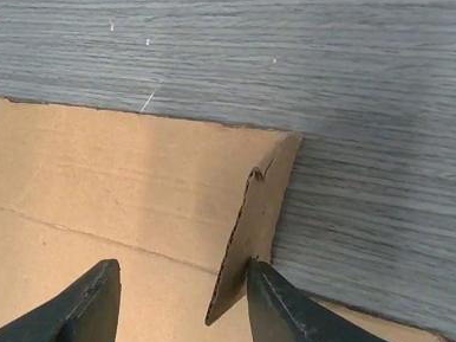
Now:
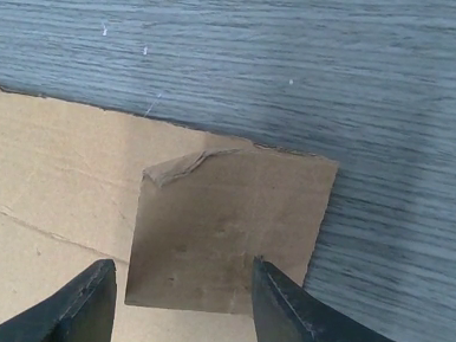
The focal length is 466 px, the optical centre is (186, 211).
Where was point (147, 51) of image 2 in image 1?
[149, 42]
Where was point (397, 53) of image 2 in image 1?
[364, 29]
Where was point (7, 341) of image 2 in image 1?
on the gripper
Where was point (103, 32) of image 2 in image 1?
[110, 28]
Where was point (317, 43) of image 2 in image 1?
[295, 25]
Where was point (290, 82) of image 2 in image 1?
[273, 61]
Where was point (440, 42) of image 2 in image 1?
[400, 17]
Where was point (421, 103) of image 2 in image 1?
[387, 72]
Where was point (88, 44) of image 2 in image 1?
[97, 39]
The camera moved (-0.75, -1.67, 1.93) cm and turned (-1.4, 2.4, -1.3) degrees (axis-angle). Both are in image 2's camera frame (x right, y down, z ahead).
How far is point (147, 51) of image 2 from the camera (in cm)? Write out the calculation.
Same point in image 1: (149, 42)
Lens distortion: small
Corrected for the turn = (149, 42) rotated by (1.4, -2.4, 1.3) degrees = (133, 27)
Parallax in y = 27 - 51 = -24 px
Pixels from centre = 27 - 211 = -184 px
Depth = (focal length * move down - pixels from centre * move ahead) / parallax = (466 * (-1.67) - (-184) * 1.93) / (-24) = (-778.22 - (-355.12)) / (-24) = -423.1 / (-24) = 17.6 cm
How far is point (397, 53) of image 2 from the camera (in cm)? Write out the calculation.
Same point in image 1: (364, 29)
Lens distortion: small
Corrected for the turn = (364, 29) rotated by (1.4, -2.4, 1.3) degrees = (348, 22)
Parallax in x = 348 - 397 = -49 px
Pixels from centre = 348 - 186 = 162 px
Depth = (focal length * move right - pixels from centre * move ahead) / parallax = (466 * (-0.75) - 162 * 1.93) / (-49) = (-349.5 - 312.66) / (-49) = -662.16 / (-49) = 13.5 cm
